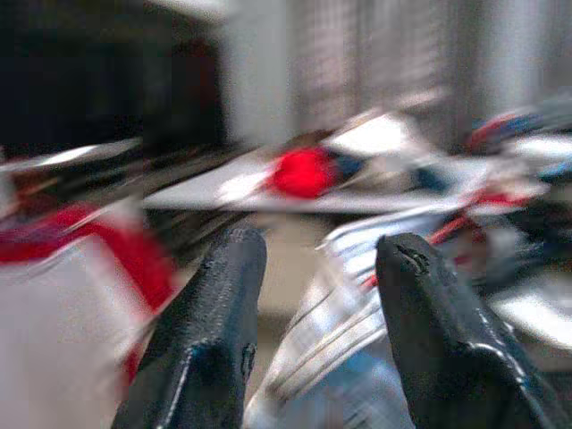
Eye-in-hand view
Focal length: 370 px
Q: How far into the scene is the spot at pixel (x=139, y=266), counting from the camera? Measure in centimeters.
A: About 74.0 cm.
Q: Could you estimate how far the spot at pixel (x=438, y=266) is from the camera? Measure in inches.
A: About 2.9 in.
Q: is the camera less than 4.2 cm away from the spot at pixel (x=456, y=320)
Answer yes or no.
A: No.
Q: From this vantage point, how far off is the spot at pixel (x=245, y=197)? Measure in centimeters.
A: About 99.3 cm.
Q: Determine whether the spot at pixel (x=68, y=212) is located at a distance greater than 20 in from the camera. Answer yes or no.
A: Yes.
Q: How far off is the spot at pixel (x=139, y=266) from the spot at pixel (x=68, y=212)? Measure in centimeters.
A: About 17.0 cm.
